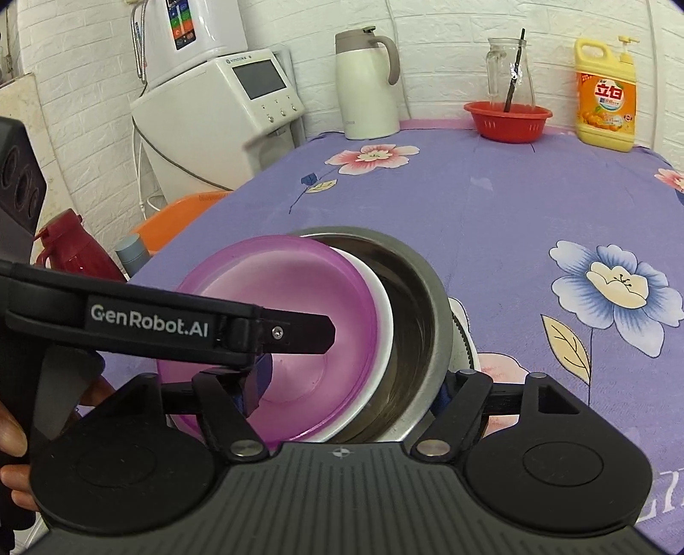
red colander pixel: (x=508, y=120)
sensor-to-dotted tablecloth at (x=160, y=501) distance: dotted tablecloth not visible
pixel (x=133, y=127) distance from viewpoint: 30 inches
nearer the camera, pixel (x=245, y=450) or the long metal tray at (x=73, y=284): can't see any long metal tray
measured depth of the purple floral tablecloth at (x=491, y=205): 13 inches
